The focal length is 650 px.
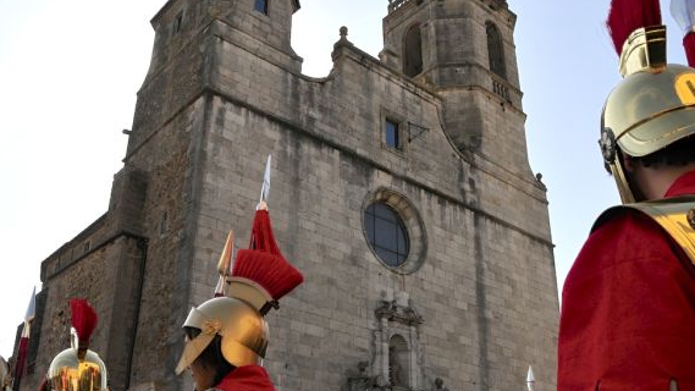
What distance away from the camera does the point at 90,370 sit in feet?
13.8

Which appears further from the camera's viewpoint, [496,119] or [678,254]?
[496,119]

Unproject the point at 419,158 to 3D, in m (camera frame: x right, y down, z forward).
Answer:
(1.93, -1.00, 17.52)

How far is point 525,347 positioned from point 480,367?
2.05 m

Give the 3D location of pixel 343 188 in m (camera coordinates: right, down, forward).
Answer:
(-0.09, -0.16, 15.21)

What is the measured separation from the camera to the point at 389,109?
1747cm

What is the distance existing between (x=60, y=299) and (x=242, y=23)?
8.56m

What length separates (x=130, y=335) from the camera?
42.3 ft

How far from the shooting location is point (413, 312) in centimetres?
1501

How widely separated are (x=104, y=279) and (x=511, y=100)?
45.4 ft

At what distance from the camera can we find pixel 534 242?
1936 cm

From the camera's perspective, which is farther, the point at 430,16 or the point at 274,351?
the point at 430,16

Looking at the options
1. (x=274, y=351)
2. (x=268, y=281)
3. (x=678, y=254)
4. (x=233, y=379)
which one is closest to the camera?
(x=678, y=254)

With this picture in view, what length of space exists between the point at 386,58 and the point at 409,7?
3.41m

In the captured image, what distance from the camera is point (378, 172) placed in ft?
53.1

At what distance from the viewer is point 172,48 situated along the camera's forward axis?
1640cm

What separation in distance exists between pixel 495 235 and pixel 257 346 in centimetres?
1591

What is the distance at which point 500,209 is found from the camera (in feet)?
62.1

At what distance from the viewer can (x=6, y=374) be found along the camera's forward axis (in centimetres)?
526

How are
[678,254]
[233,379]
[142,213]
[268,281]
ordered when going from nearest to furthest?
[678,254] → [233,379] → [268,281] → [142,213]

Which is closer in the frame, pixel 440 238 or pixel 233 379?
pixel 233 379

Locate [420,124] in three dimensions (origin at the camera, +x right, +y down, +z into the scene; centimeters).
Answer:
(203, -198, 1813)

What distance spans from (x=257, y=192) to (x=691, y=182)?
12.2m
